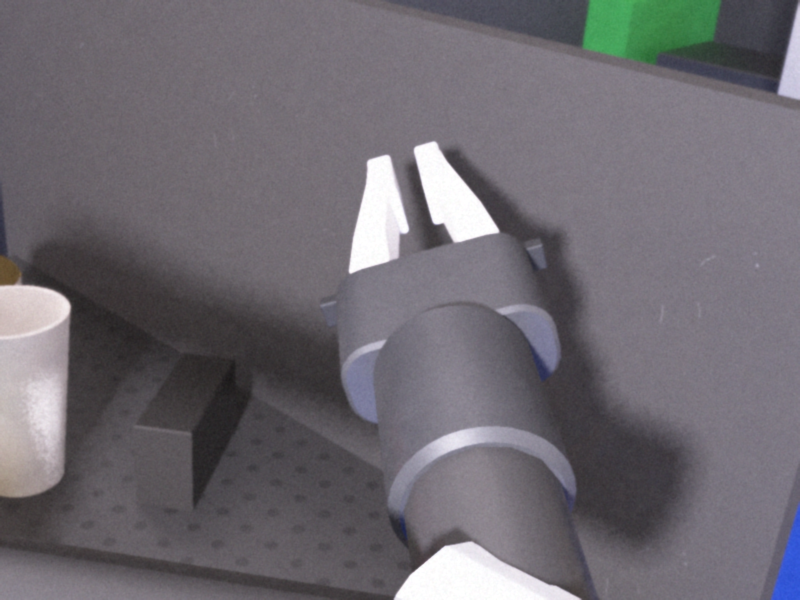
Quick one: depth of the spot at column 728, row 84? A rough figure will do. Write numbers in words.
Answer:
Forty-seven centimetres.
Which has the lower depth value, the spot at column 32, row 87 or the spot at column 640, row 515?
Answer:
The spot at column 640, row 515.
Estimate how far from the lens the spot at column 791, row 27 is. A rough figure will do. Write numbers in words.
Answer:
Two hundred seventy-nine centimetres.
